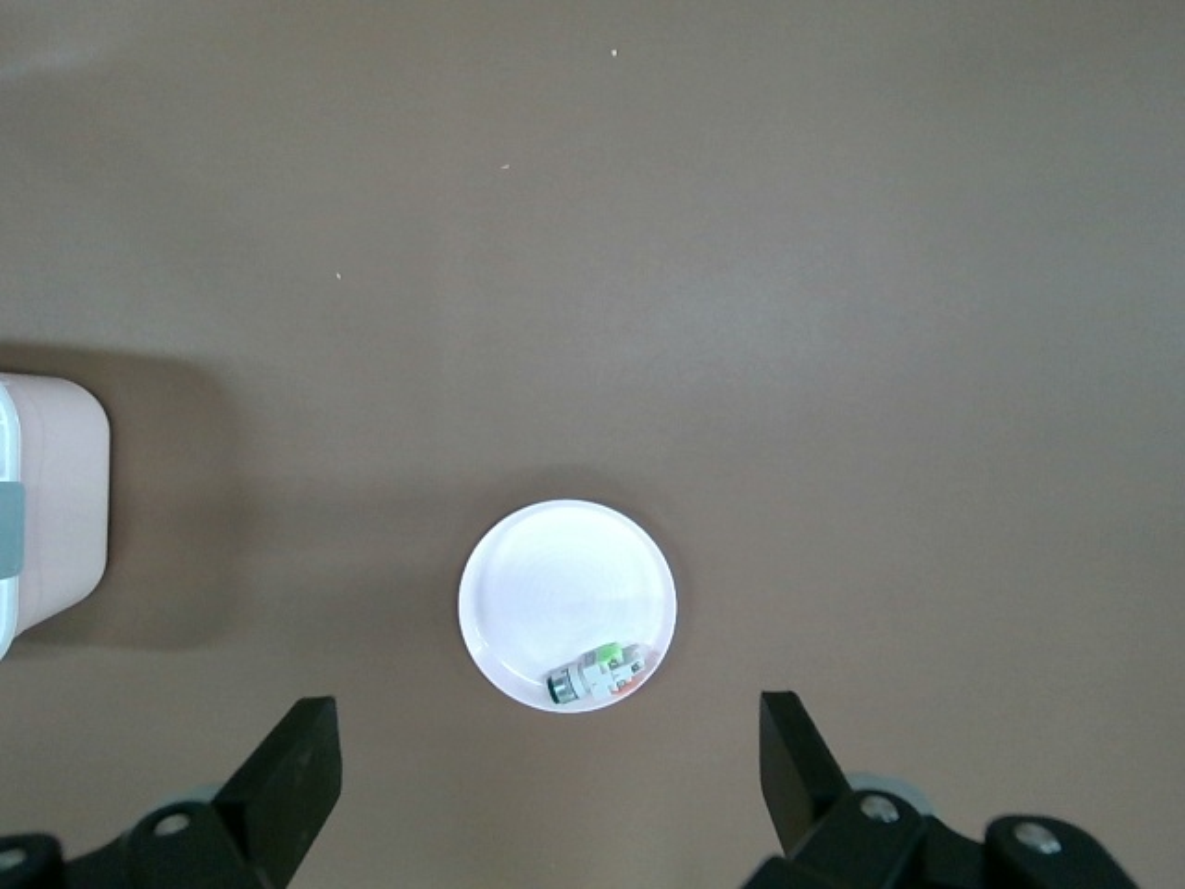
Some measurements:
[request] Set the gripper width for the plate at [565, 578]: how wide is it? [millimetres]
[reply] Around 184 mm across.
